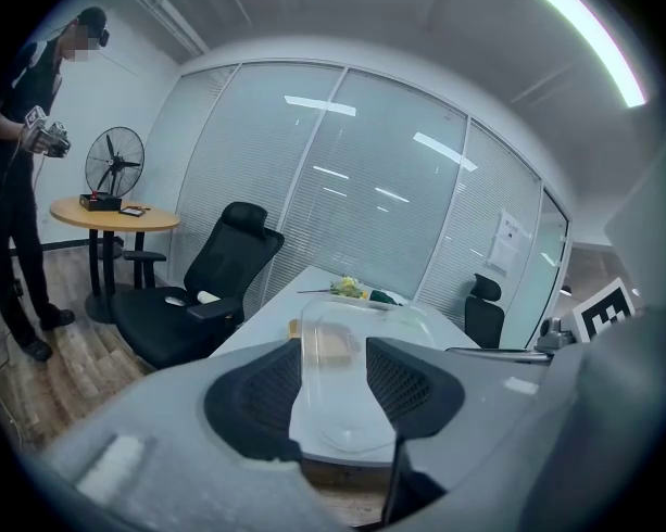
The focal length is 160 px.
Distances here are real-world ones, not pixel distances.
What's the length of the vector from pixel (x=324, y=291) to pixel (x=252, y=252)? 19.0 in.
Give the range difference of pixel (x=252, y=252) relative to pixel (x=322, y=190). -6.0 in.
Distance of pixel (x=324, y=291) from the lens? 27.9 in.
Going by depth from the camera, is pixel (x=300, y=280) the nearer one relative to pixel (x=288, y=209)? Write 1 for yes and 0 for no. 1
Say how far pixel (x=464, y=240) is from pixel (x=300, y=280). 47.3 in.
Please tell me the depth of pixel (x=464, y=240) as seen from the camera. 40.8 in.
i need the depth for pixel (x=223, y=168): 39.6 in.
